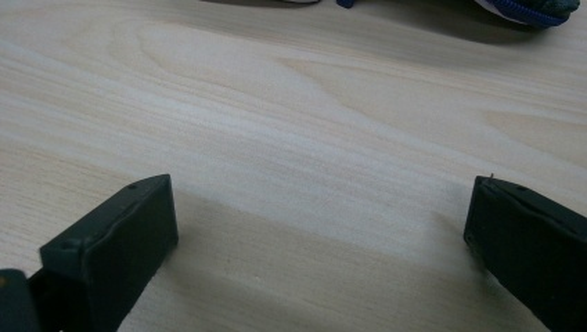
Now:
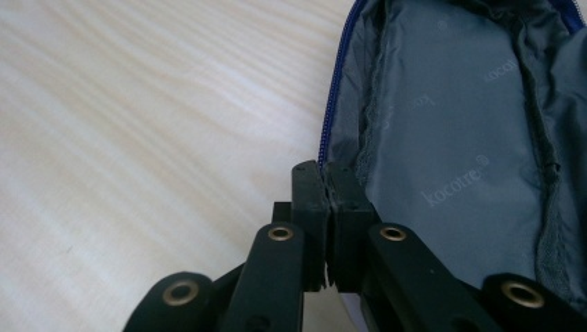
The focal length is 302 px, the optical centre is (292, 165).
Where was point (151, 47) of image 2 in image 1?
out of view
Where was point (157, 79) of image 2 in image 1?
out of view
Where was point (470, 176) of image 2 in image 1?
out of view
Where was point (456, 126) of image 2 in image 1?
out of view
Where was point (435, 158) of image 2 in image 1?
out of view
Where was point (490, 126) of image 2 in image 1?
out of view
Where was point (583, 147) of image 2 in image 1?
out of view
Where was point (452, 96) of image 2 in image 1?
out of view
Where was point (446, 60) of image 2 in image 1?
out of view
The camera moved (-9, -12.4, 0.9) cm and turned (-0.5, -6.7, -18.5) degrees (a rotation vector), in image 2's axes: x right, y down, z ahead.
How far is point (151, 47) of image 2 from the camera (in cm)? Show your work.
Same point in image 1: out of view, so can't triangulate
Depth by eye ≈ 19.9 cm
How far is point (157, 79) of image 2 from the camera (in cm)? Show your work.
Same point in image 1: out of view, so can't triangulate
Depth by eye ≈ 18.7 cm
